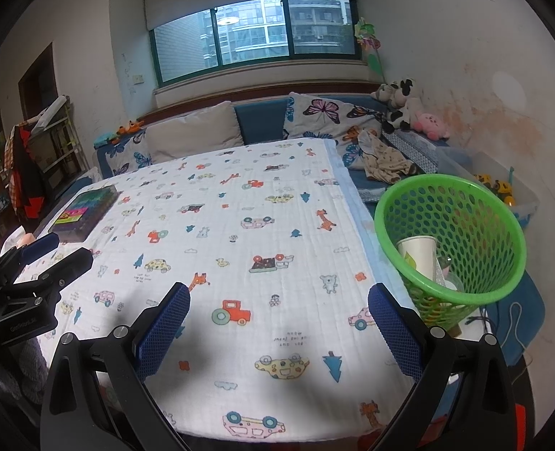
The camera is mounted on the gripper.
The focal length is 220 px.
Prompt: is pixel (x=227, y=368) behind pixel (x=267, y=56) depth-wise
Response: No

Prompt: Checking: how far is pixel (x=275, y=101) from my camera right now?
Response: 1.2 m

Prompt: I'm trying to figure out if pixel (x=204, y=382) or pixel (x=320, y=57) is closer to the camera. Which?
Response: Pixel (x=204, y=382)

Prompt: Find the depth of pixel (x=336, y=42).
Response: 1.5 m

